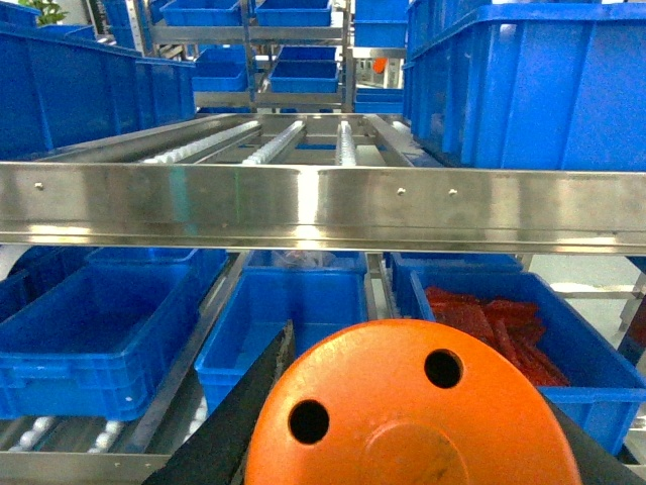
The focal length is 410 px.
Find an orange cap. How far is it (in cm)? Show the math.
Pixel: (396, 401)
Opposite edges: (265, 402), (544, 402)
Size in pixels = 544 - 265 = 279 px
Actual size ≈ 5.1 cm
Depth = focal length · actual size / size in pixels = 410 · 5.1 / 279 = 7.5 cm
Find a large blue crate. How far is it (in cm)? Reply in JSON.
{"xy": [324, 303], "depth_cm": 112.1}
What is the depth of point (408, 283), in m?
1.118
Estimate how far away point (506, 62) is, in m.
0.401
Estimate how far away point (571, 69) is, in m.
0.397
